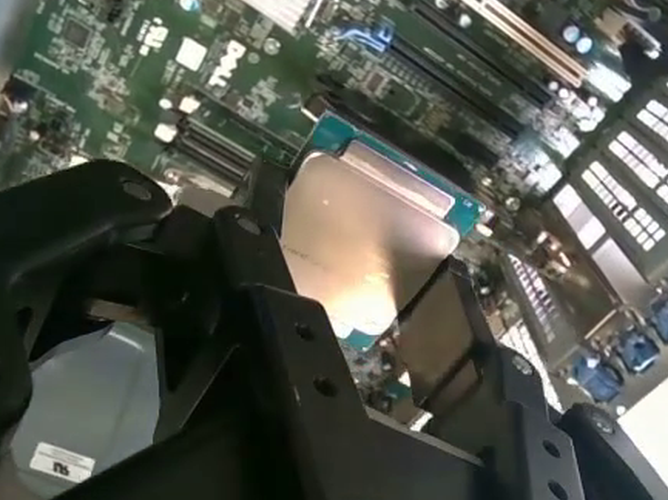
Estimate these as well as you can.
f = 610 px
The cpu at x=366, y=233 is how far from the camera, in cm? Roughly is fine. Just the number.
14
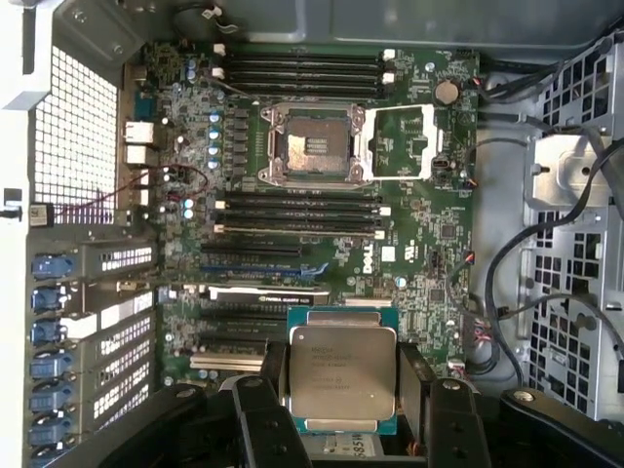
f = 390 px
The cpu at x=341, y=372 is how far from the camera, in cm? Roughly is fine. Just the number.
16
